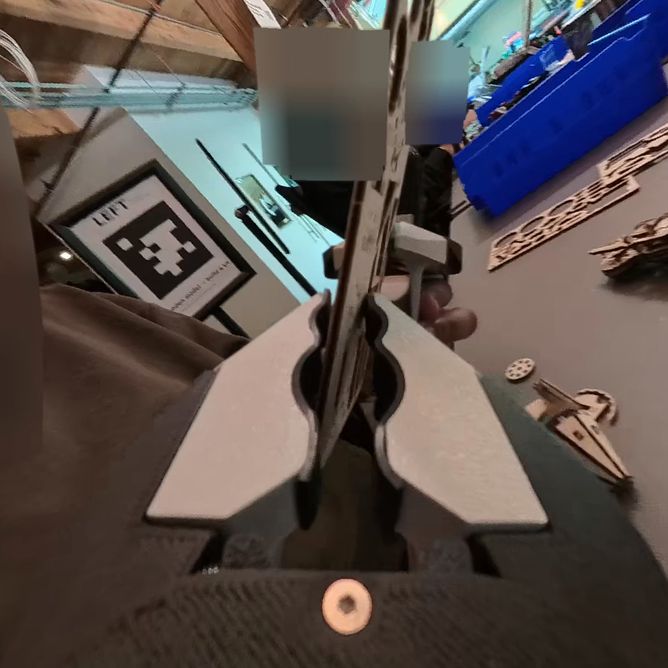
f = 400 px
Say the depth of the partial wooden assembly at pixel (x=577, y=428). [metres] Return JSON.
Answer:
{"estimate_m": 0.190}
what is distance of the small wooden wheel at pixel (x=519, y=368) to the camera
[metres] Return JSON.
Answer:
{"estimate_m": 0.299}
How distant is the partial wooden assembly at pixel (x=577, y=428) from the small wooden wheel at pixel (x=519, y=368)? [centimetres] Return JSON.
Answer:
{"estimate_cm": 11.3}
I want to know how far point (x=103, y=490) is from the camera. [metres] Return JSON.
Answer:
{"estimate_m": 0.070}
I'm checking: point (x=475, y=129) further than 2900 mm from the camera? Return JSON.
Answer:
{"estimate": false}
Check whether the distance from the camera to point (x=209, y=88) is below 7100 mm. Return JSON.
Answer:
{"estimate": true}
